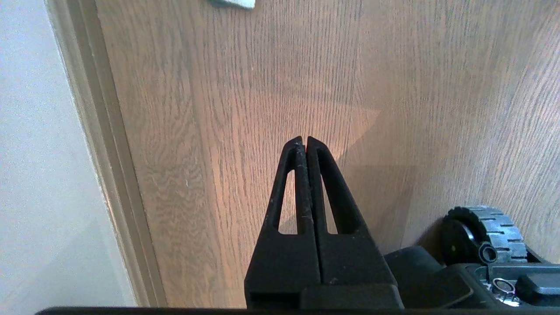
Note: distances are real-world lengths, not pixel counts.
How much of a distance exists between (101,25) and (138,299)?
0.468 m

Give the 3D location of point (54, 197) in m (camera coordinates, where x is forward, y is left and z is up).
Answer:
(0.342, 0.269, -0.041)

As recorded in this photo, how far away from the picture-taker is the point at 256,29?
40.3 cm

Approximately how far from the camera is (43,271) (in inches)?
13.04

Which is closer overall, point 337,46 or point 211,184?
point 337,46

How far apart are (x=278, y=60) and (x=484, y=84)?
12.66 inches

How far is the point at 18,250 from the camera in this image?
0.974 feet

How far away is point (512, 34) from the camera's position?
40.8cm

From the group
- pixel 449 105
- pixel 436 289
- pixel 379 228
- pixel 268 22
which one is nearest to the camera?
pixel 436 289

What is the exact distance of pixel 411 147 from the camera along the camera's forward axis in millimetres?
482

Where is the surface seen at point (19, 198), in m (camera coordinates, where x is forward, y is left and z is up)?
(0.294, 0.269, -0.037)

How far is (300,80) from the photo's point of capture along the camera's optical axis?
0.435 meters

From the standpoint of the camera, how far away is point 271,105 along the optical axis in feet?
1.478

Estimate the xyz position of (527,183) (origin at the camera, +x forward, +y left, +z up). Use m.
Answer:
(0.510, -0.448, -0.037)

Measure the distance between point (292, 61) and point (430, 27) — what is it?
0.664 feet

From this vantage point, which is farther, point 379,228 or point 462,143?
point 379,228

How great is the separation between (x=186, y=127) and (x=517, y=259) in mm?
541

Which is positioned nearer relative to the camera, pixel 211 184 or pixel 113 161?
pixel 113 161

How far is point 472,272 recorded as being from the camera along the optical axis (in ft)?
1.176

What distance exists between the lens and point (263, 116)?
45.8 cm

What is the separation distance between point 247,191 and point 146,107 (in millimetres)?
217

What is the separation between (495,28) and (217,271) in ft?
2.085

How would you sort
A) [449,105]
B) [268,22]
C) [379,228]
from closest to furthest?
1. [268,22]
2. [449,105]
3. [379,228]
